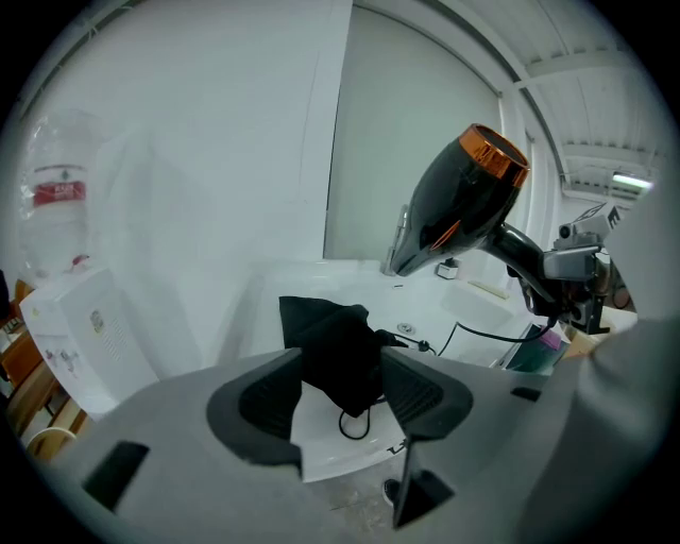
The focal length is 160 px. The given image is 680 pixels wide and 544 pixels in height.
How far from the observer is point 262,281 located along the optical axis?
0.457 metres

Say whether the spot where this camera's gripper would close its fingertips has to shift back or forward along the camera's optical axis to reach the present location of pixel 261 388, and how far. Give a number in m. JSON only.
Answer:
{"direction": "back", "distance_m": 0.057}

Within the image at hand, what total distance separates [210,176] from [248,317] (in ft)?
1.458

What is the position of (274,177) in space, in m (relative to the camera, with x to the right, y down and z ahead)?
(-0.198, -0.284, 0.432)

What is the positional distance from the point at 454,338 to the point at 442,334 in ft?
0.145

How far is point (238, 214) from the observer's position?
0.434 metres

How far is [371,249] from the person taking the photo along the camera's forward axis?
756 millimetres

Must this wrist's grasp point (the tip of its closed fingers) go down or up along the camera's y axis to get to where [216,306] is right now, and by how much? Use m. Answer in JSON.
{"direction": "down", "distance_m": 0.078}

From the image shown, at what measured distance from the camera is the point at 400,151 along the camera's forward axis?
2.109ft

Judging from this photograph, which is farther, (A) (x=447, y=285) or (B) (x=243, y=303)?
(A) (x=447, y=285)

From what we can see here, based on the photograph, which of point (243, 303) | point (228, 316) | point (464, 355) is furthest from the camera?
point (464, 355)

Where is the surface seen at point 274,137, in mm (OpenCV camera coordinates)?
(-200, -410, 391)

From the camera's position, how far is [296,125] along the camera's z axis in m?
0.395

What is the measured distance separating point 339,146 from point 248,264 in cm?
58.9

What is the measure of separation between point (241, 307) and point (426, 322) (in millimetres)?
606

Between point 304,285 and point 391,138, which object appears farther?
point 391,138

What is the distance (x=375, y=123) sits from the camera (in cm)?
57.2

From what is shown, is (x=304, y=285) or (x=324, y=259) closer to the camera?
(x=304, y=285)

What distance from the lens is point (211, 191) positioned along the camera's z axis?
1.272ft

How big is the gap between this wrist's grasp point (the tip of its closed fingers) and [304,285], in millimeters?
386

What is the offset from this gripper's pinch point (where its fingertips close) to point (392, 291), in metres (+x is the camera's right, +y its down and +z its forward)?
(0.182, 0.023, 0.447)

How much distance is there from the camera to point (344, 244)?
0.712 meters

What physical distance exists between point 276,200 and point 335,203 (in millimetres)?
268

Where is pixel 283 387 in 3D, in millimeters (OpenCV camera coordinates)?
(-28, 58, 67)

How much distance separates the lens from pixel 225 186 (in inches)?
15.61

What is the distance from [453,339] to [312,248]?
1.906ft

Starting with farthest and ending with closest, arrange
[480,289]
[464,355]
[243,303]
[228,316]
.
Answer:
1. [480,289]
2. [464,355]
3. [243,303]
4. [228,316]
